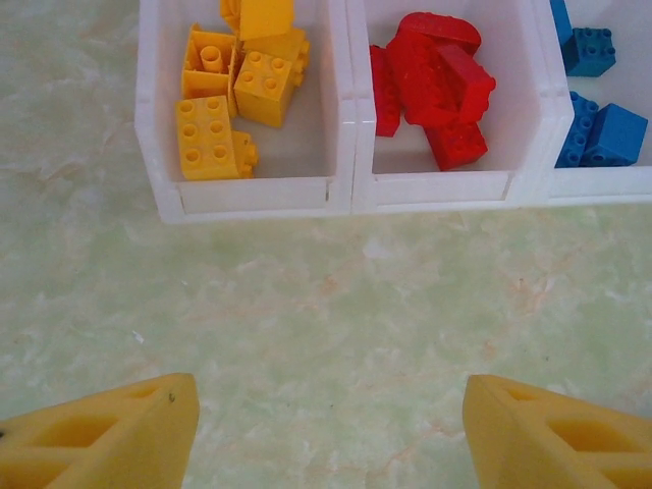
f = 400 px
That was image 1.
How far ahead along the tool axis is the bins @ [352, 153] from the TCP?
16.4 centimeters.
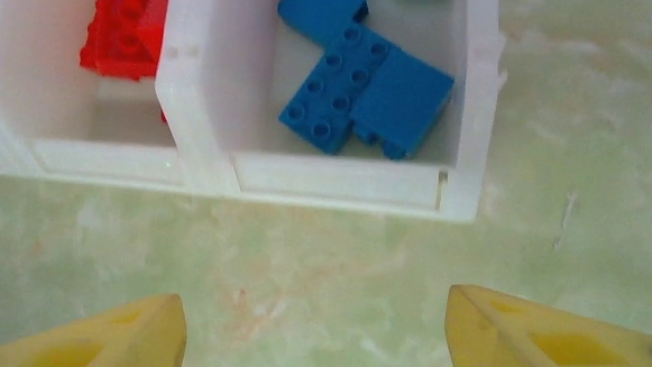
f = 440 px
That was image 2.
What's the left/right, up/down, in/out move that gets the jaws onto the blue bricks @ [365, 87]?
2.7 centimeters right; 0.6 centimeters up; 13.3 centimeters forward.
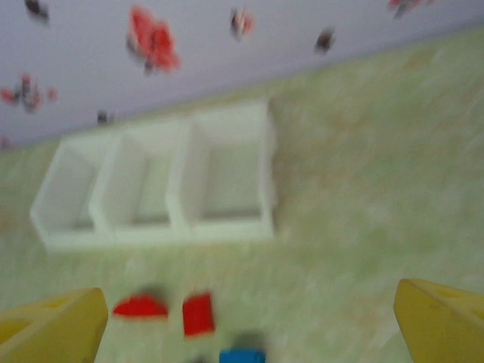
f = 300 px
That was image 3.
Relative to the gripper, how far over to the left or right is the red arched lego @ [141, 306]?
12.8 centimeters left.
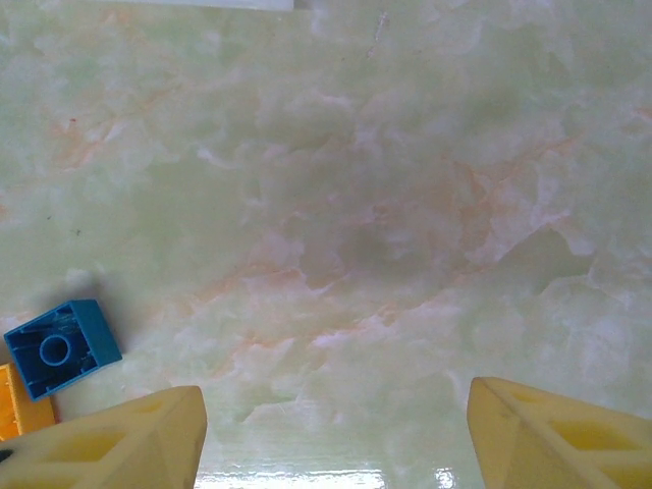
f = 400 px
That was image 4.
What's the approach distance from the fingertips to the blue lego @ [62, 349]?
6.9 centimeters.
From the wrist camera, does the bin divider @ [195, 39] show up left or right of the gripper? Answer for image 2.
Left.
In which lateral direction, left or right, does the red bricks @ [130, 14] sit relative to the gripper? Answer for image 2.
Left.
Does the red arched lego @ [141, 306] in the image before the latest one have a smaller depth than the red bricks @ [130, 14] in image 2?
No.
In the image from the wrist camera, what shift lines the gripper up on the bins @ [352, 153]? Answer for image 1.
1.1 centimeters right; 0.4 centimeters up.
